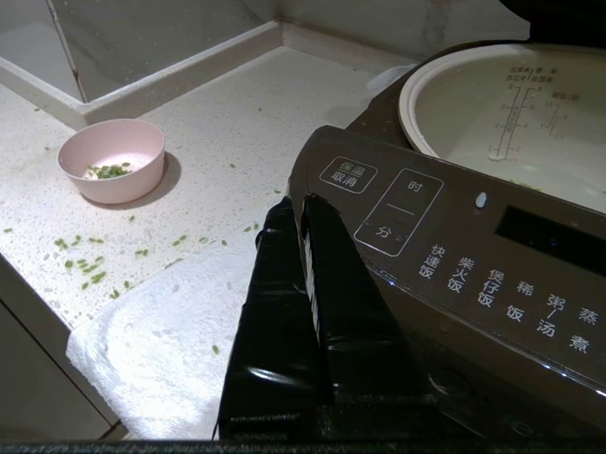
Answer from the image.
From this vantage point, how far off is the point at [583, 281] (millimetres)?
Close to 140 mm.

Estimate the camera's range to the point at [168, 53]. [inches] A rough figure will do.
About 23 in from the camera.

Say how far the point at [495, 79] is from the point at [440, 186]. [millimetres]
Looks like 234 mm.

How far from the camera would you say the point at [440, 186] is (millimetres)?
About 173 mm.

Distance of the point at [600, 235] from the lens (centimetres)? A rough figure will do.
It's roughly 15 cm from the lens.

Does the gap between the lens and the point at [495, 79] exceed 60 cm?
no

